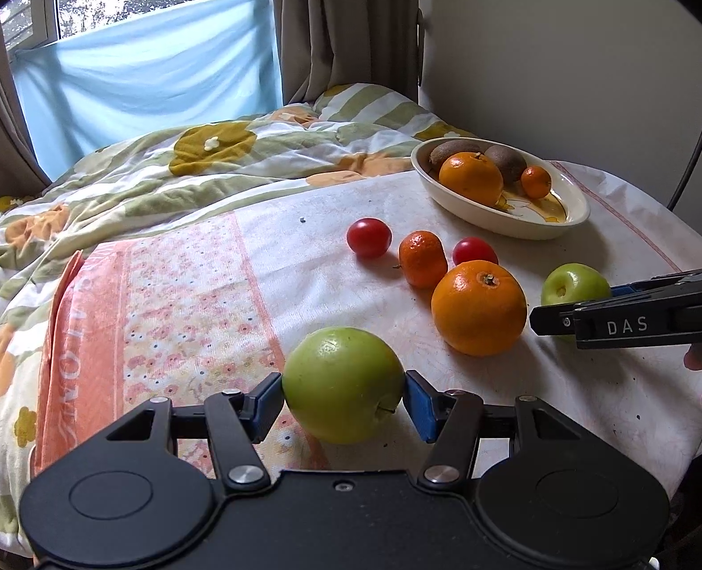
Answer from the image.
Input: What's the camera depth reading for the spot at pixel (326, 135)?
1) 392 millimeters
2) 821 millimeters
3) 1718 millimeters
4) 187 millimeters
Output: 2
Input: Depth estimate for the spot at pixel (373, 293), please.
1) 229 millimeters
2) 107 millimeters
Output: 1
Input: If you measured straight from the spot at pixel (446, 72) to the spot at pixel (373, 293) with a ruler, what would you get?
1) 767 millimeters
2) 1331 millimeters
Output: 2
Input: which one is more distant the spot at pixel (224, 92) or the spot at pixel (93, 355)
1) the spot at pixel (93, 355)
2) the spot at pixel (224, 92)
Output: 2
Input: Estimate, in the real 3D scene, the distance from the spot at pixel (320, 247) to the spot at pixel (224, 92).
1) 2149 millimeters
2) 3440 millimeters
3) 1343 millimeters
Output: 3
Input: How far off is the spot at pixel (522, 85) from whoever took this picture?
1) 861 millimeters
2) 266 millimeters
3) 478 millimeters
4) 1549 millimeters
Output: 1
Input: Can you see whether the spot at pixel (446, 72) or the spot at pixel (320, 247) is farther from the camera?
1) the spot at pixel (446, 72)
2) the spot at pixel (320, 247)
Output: 1
